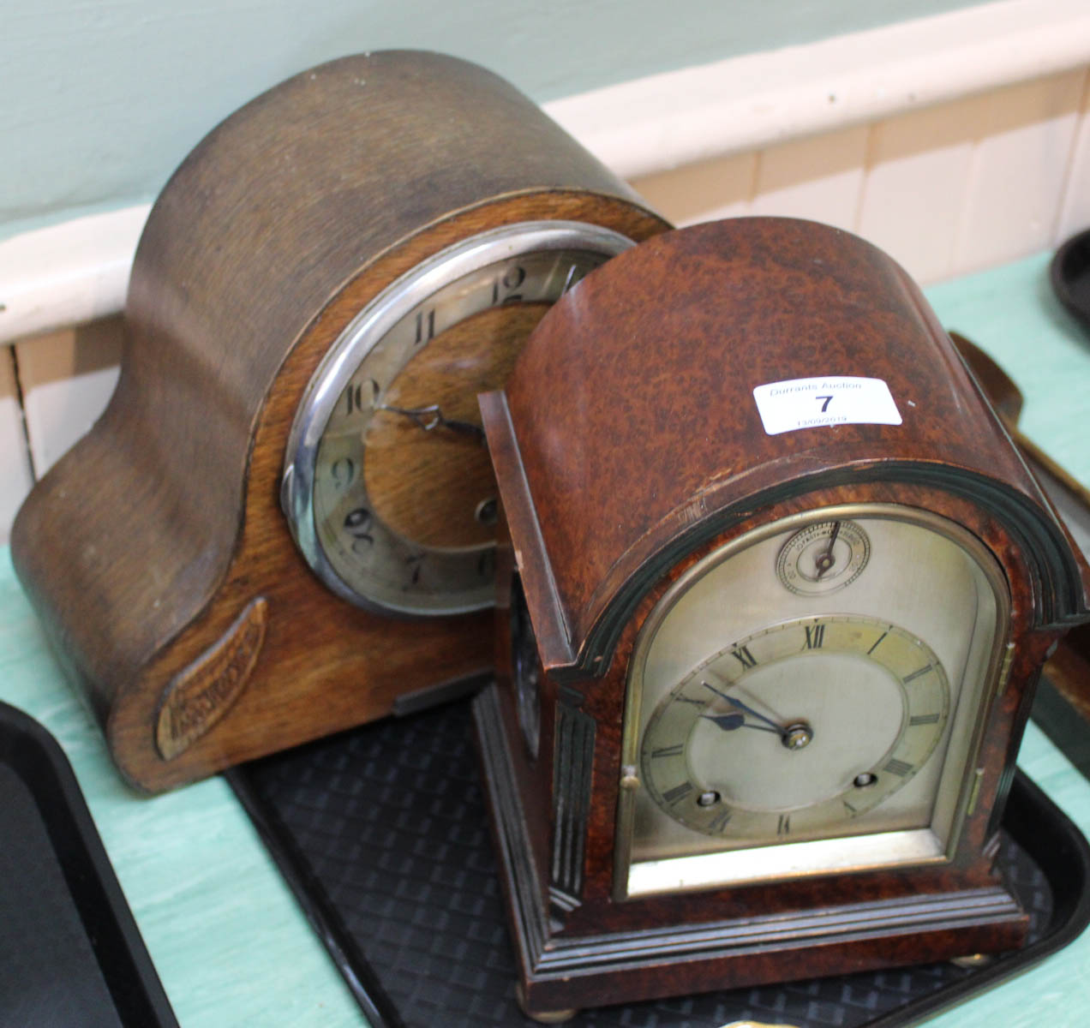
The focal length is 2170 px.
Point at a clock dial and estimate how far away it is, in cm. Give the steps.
Location: (422, 421)
Edge pixels: (344, 597), (513, 224)
Size in the image = √((513 - 344)² + (597 - 224)²) = 409 px
True size ≈ 14.0 cm
Distance from the camera = focal length · true size / size in the image = 2170 · 14.0 / 409 = 74.3 cm
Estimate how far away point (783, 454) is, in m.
0.616
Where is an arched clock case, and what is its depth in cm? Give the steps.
Location: (312, 411)
Edge pixels: (137, 782), (476, 68)
Size in the image = √((476 - 137)² + (782 - 68)²) = 790 px
True size ≈ 27.2 cm
Distance from the camera = focal length · true size / size in the image = 2170 · 27.2 / 790 = 74.7 cm
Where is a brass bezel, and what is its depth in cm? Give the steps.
Location: (733, 549)
Edge pixels: (616, 834), (989, 549)
Size in the image = √((989 - 616)² + (834 - 549)²) = 469 px
True size ≈ 14.0 cm
Distance from the camera = focal length · true size / size in the image = 2170 · 14.0 / 469 = 64.8 cm
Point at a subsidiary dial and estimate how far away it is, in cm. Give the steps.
Location: (823, 557)
Edge pixels: (780, 576), (868, 539)
Size in the image = √((868 - 780)² + (576 - 539)²) = 95 px
True size ≈ 2.9 cm
Distance from the camera = focal length · true size / size in the image = 2170 · 2.9 / 95 = 66.2 cm
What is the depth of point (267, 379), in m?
0.705
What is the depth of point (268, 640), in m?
0.763
